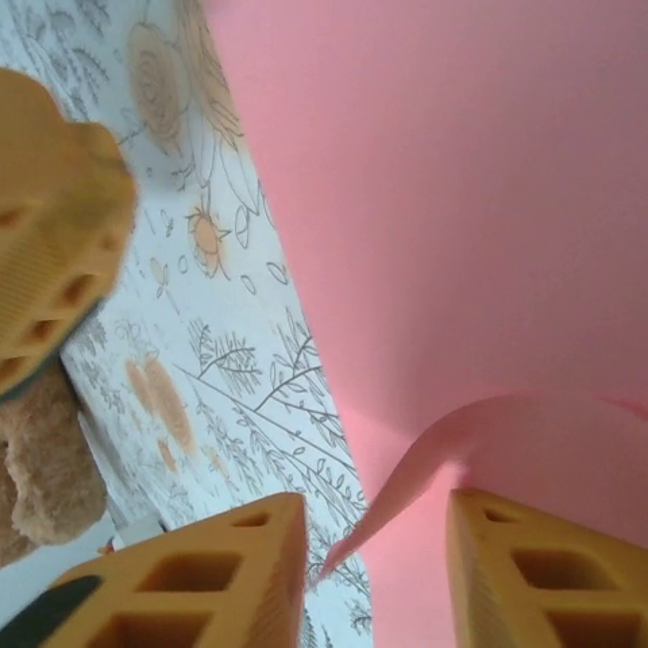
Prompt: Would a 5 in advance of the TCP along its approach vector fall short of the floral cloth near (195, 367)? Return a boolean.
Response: false

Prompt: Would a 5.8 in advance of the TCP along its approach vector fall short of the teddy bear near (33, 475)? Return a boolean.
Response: true

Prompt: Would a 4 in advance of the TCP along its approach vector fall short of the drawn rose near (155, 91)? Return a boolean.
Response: false

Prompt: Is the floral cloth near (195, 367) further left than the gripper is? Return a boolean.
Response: true

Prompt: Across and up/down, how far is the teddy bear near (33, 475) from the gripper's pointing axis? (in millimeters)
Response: To center the teddy bear near (33, 475) on the tool axis, the gripper moves 271 mm to the left and 220 mm down.

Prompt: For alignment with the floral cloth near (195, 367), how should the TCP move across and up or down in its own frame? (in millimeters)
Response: Move the gripper 63 mm to the left and 23 mm down.

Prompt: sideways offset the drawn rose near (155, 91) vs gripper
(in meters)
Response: Looks like 0.054 m to the left.

